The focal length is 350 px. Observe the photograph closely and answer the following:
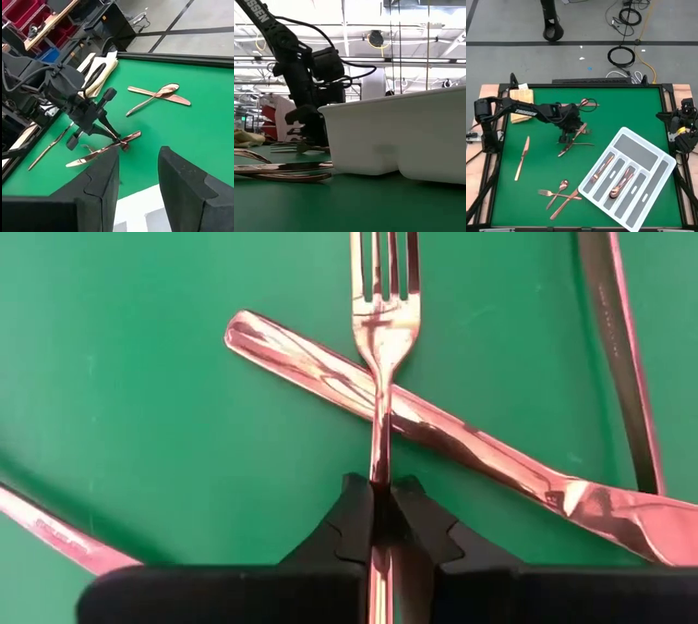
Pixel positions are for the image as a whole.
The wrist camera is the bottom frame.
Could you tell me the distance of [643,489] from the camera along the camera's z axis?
9.7cm

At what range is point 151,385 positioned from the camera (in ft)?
0.379

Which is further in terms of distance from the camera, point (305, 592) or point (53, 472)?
point (53, 472)

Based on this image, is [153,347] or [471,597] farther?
[153,347]

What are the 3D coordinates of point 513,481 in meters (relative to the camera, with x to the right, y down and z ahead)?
(0.043, 0.014, 0.095)

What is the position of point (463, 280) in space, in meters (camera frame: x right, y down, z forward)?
(0.034, -0.046, 0.107)

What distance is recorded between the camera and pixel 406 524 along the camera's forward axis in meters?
0.076

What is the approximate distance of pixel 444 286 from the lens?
0.107 metres

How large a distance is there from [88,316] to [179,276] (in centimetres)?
3.5

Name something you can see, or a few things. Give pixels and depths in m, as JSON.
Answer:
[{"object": "copper fork", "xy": [382, 341], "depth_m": 0.103}]

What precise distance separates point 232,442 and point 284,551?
0.038 metres

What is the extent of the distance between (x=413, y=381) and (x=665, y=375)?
7.1 centimetres

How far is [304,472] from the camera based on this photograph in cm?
10.8

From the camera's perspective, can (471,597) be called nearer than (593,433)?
Yes

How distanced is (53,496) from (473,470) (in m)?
0.137

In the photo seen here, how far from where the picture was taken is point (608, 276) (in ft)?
0.336

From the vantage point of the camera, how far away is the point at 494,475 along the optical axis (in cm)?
9.6

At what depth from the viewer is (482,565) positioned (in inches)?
2.22
